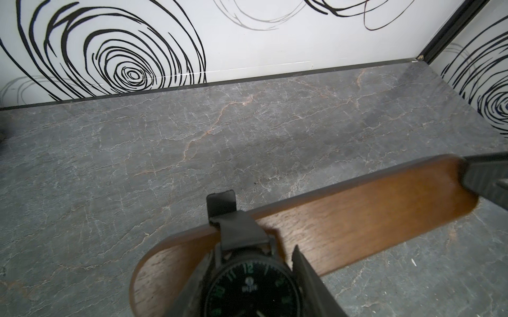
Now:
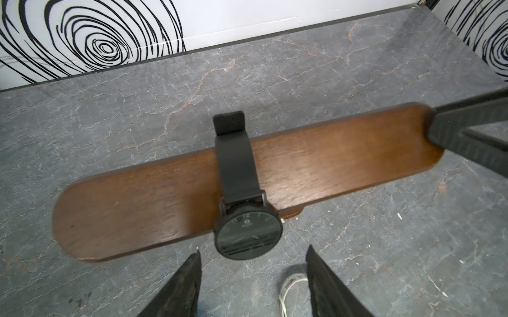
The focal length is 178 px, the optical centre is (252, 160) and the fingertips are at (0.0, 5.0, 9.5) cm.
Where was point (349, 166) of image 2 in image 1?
[383, 223]
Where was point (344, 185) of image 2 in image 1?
[374, 245]
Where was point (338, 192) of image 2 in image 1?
[365, 255]
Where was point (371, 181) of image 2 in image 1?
[403, 238]
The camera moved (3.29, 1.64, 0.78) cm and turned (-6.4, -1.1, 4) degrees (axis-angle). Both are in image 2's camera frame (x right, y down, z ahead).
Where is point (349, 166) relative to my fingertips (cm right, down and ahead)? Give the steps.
In image 1: (383, 223)
Lens distortion: small
With the camera's turn undone = (383, 223) rotated by (6.4, 1.1, -4) degrees = (388, 193)
Parallax in x = 388 - 349 = 39 px
Pixels from centre = 388 - 252 = 136 px
Depth = (focal length * move right - pixels from centre * move ahead) / parallax = (178 * 3.29 - 136 * 0.78) / 39 = (585.62 - 106.08) / 39 = 479.54 / 39 = 12.3 cm
Right of the camera = (x - centre x) * depth / focal length = (349 - 252) * 12.3 / 178 = 6.7 cm
Down from the camera = (y - centre y) * depth / focal length = (166 - 160) * 12.3 / 178 = 0.4 cm
From the fingertips = (right, down, depth) - fingertips = (6.7, 0.4, 12.3) - (0.0, 5.0, 9.5) = (6.7, -4.6, 2.8) cm
Between the fingers? no
